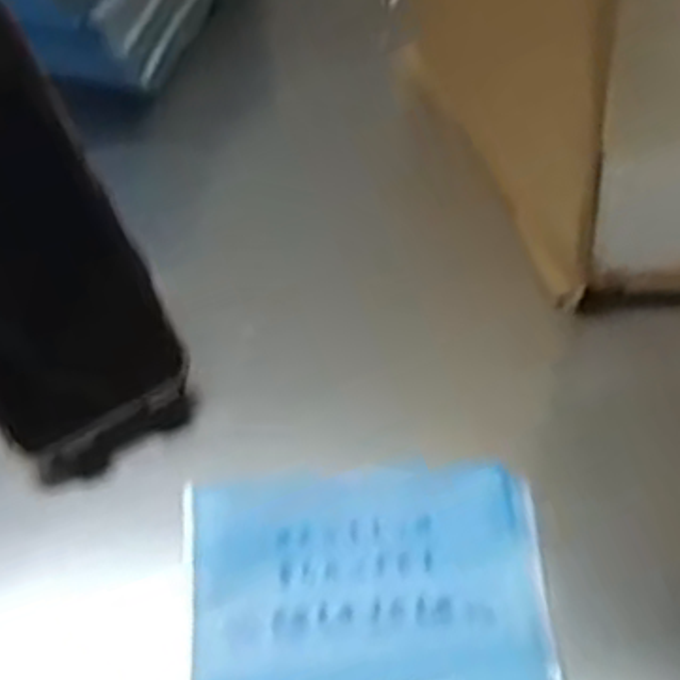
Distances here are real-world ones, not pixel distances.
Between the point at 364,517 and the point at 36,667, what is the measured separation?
0.50m

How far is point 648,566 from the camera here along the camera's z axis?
0.70 m

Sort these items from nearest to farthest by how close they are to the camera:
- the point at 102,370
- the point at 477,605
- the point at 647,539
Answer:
the point at 477,605 → the point at 102,370 → the point at 647,539

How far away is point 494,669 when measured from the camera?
35.6cm

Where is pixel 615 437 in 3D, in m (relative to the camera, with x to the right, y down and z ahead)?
(0.181, 0.065, 0.700)

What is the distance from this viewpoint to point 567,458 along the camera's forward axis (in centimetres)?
71.2

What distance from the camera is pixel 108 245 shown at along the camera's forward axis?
1.369ft

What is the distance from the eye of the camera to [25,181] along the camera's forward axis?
40.1 centimetres

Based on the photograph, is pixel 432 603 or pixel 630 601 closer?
pixel 432 603

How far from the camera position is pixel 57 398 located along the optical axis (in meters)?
0.41

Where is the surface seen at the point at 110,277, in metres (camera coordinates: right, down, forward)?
(-0.090, -0.024, 0.419)

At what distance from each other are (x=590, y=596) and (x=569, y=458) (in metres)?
0.09

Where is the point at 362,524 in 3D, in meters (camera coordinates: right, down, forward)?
(0.008, 0.068, 0.393)

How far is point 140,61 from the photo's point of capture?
1.766 feet

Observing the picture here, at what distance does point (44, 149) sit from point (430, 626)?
0.22 m

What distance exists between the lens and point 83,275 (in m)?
0.41

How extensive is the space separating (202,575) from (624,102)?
0.31 metres

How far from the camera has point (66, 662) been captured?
795 mm

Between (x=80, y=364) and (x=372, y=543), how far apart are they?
0.437ft

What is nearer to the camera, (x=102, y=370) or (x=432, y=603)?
(x=432, y=603)

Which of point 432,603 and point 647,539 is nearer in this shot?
point 432,603

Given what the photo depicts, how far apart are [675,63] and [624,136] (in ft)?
0.14

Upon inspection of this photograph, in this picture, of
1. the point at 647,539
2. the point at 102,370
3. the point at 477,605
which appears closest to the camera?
the point at 477,605
